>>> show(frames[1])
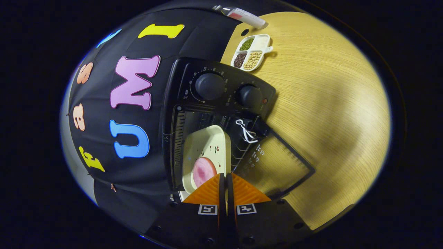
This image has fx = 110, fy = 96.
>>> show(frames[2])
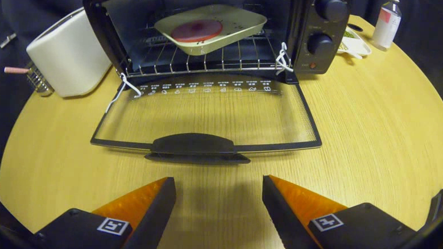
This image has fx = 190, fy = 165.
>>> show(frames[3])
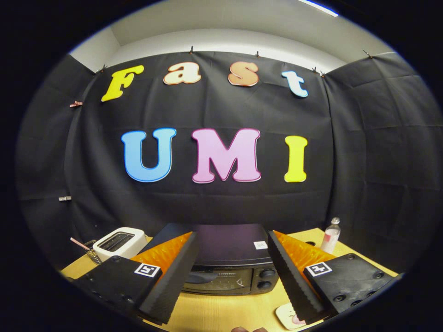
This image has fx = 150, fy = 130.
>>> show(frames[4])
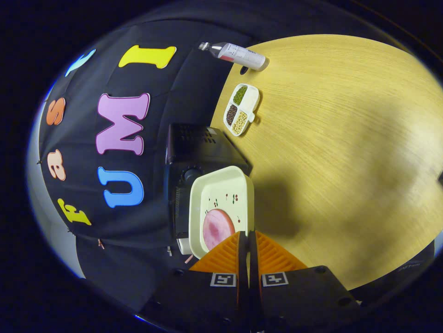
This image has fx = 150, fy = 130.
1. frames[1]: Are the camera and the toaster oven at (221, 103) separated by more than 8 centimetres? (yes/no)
Yes
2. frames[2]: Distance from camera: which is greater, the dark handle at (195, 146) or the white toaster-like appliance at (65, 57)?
The white toaster-like appliance
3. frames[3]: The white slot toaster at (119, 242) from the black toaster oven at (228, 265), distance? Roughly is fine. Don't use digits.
Thirty-four centimetres
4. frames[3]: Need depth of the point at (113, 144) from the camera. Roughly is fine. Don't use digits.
Seventy-two centimetres
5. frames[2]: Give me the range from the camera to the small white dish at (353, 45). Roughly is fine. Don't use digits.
Thirty centimetres
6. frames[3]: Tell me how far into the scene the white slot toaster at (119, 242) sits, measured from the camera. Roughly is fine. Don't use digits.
Thirty-three centimetres
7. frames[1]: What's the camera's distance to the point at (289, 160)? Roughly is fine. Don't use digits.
Eighteen centimetres
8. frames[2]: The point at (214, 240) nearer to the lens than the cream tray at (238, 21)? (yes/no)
Yes
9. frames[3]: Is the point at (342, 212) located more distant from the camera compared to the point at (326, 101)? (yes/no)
No
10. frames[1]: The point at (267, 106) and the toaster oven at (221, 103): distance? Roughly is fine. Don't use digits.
Nine centimetres
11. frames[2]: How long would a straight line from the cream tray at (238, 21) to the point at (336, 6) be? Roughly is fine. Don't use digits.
Sixteen centimetres
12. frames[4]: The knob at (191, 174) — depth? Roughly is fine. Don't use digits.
Twenty-eight centimetres
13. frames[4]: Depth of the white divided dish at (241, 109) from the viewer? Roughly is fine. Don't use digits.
Thirty-nine centimetres
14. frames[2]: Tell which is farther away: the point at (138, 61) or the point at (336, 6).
The point at (138, 61)
